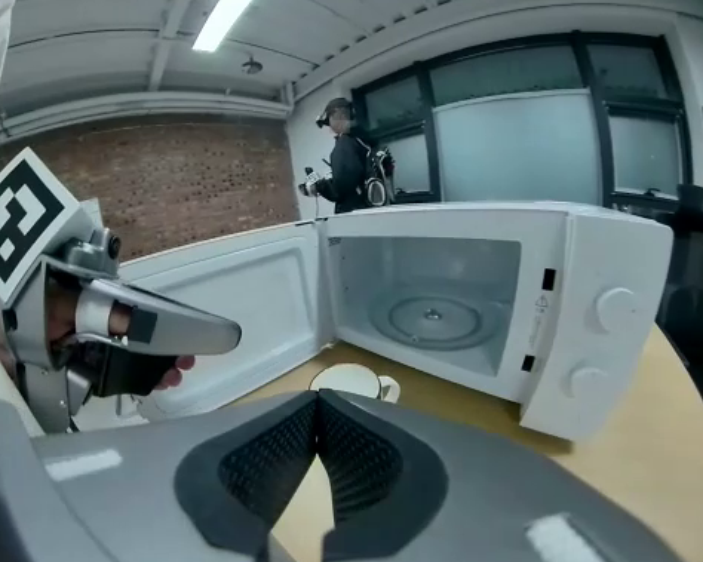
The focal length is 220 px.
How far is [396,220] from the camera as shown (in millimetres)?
287

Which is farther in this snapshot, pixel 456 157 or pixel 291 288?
pixel 456 157

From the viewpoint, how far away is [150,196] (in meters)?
1.825

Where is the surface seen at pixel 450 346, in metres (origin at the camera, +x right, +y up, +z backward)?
(0.155, -0.100, -0.332)

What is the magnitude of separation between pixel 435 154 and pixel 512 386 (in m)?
2.519

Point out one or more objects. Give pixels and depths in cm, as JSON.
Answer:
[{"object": "cup", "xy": [350, 380], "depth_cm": 23.7}]

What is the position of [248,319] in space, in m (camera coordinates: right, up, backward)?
(-0.156, -0.059, -0.315)

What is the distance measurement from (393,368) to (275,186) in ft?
10.877

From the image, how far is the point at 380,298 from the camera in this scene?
52.9 cm

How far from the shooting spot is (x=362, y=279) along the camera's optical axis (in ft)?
1.689

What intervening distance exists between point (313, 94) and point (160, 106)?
1.941 metres

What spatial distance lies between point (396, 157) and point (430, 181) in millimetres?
523

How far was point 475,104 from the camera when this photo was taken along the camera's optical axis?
1779 millimetres

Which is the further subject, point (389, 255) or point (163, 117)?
point (163, 117)

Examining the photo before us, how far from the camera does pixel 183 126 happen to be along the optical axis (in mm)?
1931

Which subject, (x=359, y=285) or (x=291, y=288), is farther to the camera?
(x=359, y=285)

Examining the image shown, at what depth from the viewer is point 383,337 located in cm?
38.7

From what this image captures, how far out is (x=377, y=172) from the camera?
1.301m
